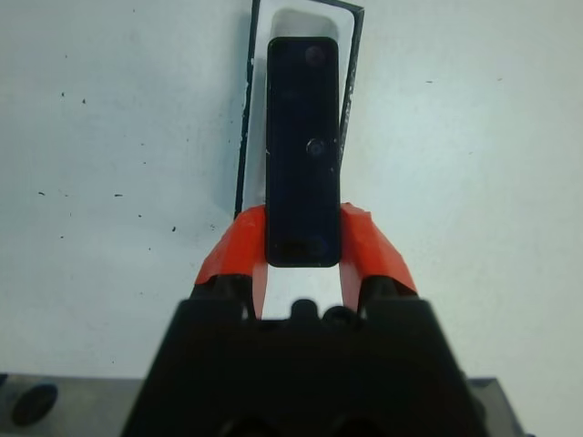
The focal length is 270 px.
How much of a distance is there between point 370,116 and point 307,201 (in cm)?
7.9

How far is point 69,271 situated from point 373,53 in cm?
20.1

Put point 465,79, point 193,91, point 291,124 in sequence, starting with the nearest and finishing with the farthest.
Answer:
point 291,124 → point 193,91 → point 465,79

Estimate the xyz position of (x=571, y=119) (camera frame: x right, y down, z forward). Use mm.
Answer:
(181, -77, 175)

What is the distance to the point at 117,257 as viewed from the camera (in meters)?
0.146

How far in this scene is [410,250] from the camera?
0.177 meters

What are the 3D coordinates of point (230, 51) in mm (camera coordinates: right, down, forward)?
(-35, -92, 135)

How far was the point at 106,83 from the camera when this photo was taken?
0.128 metres

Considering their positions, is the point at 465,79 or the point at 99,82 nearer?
the point at 99,82

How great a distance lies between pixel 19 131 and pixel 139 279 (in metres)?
0.090

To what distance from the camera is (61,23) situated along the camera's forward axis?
0.391 feet

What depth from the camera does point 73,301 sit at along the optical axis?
0.482 ft

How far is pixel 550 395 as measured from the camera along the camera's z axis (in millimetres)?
233

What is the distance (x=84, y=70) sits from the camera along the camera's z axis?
0.411 feet

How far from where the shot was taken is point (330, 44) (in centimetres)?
10.6

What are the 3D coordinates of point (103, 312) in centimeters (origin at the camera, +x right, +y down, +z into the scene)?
(-11.0, 4.3, 15.1)

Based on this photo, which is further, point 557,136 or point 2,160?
point 557,136

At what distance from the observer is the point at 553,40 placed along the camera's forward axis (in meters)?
0.161

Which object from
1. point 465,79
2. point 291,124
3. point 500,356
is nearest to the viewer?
point 291,124

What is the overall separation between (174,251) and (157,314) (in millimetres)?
39

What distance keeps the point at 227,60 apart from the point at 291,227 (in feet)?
0.309

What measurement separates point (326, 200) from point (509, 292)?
7.02 inches
